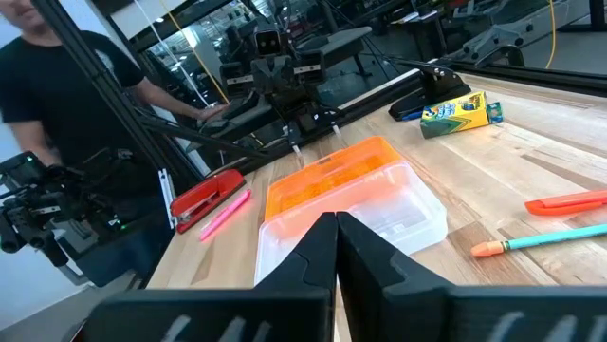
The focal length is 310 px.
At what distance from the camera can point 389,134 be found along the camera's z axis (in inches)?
23.10

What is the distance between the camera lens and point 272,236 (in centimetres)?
42.4

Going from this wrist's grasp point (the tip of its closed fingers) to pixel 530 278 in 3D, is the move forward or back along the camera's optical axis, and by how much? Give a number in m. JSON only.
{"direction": "forward", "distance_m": 0.133}

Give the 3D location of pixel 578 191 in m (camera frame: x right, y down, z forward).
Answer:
(0.256, 0.020, 0.290)

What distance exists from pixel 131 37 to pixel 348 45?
3199 millimetres

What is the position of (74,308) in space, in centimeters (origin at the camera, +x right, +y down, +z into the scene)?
(-187.2, 109.2, 241.6)

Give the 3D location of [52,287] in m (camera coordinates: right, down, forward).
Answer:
(-2.201, 0.996, 2.600)

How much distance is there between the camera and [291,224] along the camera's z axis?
1.401ft

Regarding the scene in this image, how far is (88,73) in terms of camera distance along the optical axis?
63.8cm

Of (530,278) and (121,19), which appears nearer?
(530,278)

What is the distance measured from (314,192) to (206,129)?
2.298ft

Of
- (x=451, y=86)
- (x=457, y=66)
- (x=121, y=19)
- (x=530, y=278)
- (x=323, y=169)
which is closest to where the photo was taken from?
(x=530, y=278)

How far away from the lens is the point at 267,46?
570 mm

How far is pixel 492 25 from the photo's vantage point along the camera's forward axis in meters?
3.335

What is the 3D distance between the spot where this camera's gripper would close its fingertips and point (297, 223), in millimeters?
323

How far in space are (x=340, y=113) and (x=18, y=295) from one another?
10.958ft

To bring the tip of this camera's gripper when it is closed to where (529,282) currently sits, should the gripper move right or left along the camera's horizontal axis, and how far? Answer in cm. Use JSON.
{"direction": "right", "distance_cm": 16.3}

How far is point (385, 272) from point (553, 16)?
4.178m

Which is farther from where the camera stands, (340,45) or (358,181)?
(340,45)

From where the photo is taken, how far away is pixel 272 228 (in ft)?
1.385

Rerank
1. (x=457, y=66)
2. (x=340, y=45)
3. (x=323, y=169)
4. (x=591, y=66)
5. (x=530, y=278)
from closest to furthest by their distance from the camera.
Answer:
1. (x=530, y=278)
2. (x=323, y=169)
3. (x=457, y=66)
4. (x=340, y=45)
5. (x=591, y=66)

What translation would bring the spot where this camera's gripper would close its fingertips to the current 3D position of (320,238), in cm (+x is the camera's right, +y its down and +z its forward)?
(-0.8, -0.1, -2.9)

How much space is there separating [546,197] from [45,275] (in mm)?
3439

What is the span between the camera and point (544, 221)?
27.9 centimetres

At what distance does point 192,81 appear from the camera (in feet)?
11.626

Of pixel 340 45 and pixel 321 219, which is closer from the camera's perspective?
pixel 321 219

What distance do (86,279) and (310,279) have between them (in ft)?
6.876
